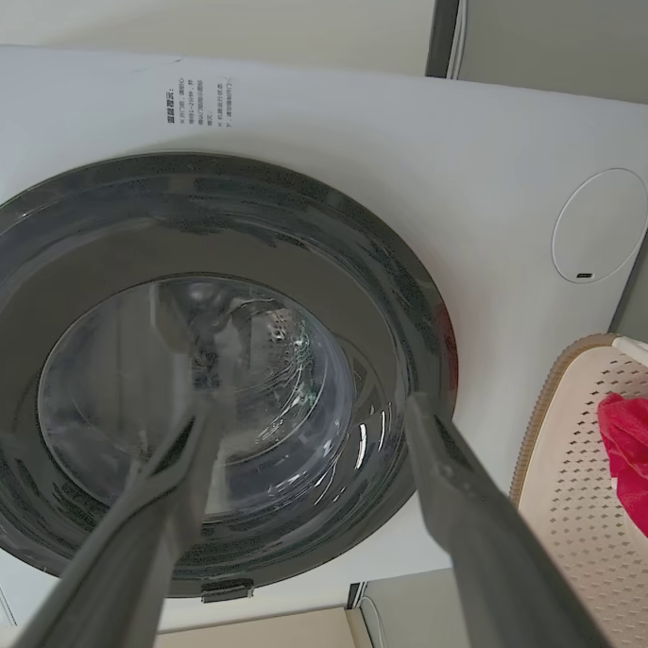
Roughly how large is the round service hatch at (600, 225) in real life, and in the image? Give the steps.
Physical size ≈ 10.9 cm
Endpoints: (577, 283), (624, 169)
Apparent size = √((624 − 577)² + (283 − 169)²) = 123 px
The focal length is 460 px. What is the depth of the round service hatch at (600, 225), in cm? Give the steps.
Distance = focal length × physical size ÷ apparent size = 460 × 10.9 ÷ 123 = 40.8 cm
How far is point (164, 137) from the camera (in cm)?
34.1
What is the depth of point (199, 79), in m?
0.329
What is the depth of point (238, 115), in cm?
34.2
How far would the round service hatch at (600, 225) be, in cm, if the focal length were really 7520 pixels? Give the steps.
Distance = focal length × physical size ÷ apparent size = 7520 × 10.9 ÷ 123 = 666.4 cm
